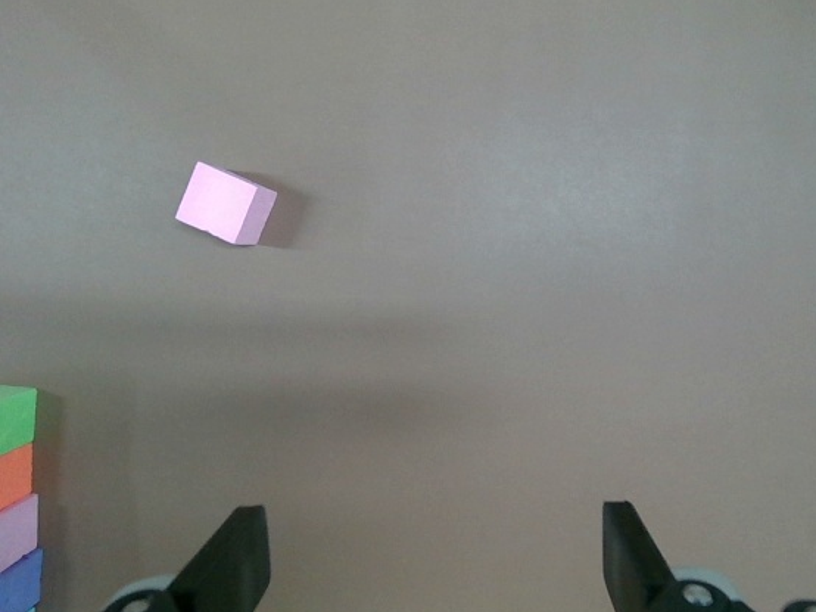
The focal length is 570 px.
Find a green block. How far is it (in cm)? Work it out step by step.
Location: (18, 400)
Endpoints: (19, 387), (19, 447)
Size in pixels = 447 - 387 = 60 px
True size: about 6.5 cm
Depth = focal length * true size / size in pixels = 570 * 6.5 / 60 = 61.8 cm
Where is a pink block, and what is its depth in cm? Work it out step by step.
Location: (227, 205)
Endpoints: (213, 235), (238, 176)
Size in pixels = sqrt((238 - 213)^2 + (235 - 176)^2) = 64 px
True size: about 6.2 cm
Depth = focal length * true size / size in pixels = 570 * 6.2 / 64 = 55.2 cm
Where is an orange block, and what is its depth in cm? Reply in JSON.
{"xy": [18, 462], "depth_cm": 60.6}
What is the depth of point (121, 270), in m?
0.608
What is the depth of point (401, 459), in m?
0.631
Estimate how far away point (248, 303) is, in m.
0.611
